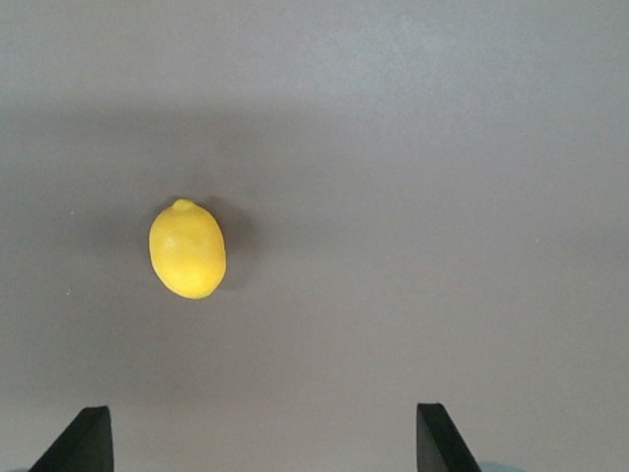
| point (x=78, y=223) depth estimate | 49.0 centimeters |
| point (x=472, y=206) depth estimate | 49.4 centimeters |
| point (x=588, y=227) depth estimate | 50.2 centimeters |
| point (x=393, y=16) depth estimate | 44.3 centimeters |
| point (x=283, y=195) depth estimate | 48.7 centimeters |
